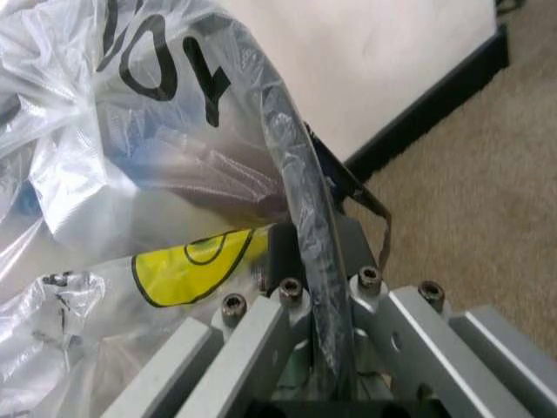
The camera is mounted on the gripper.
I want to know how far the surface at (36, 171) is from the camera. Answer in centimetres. ~12.6 centimetres
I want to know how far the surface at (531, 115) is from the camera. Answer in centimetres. ~36.8 centimetres
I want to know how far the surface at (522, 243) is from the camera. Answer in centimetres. ~30.4 centimetres
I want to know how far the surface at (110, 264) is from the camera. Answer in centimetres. ~12.7 centimetres
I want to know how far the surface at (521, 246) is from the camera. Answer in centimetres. ~30.3 centimetres
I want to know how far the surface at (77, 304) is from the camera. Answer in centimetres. ~12.9 centimetres
